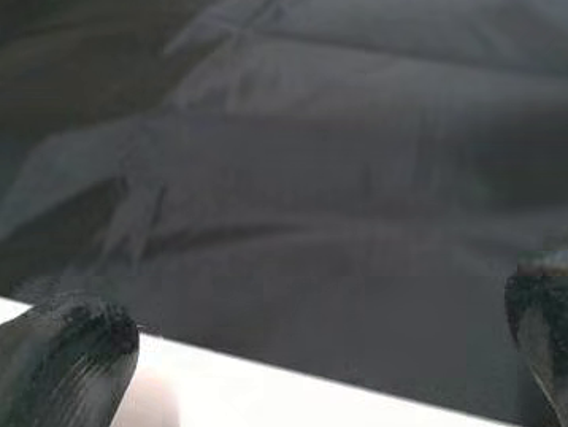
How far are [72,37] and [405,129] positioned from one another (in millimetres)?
191

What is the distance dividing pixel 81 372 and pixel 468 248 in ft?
0.456

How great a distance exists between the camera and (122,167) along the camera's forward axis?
0.233 m

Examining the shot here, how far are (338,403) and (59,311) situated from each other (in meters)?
0.060

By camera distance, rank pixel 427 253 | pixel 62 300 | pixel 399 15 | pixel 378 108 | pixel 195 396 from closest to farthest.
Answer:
pixel 62 300 < pixel 195 396 < pixel 427 253 < pixel 378 108 < pixel 399 15

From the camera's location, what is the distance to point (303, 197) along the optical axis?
0.215 meters

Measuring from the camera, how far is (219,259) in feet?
0.628

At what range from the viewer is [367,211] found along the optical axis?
20.8 centimetres

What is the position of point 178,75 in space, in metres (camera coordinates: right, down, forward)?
(-0.048, -0.062, 0.290)

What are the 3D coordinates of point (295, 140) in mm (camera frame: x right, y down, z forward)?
(4, -27, 244)

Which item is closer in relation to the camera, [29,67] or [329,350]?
[329,350]

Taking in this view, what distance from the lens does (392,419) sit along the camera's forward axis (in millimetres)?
117

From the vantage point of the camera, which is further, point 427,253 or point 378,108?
point 378,108

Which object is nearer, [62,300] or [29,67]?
[62,300]

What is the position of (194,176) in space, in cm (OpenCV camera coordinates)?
(-3.2, -1.3, 22.6)

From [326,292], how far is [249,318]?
0.023 m

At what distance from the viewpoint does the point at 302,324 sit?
166 millimetres

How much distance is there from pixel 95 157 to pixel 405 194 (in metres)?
0.114

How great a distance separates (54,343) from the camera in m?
0.075

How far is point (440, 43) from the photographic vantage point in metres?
0.319

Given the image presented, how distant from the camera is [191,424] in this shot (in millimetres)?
118

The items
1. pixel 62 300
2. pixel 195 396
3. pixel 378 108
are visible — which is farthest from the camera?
pixel 378 108

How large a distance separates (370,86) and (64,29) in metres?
0.177
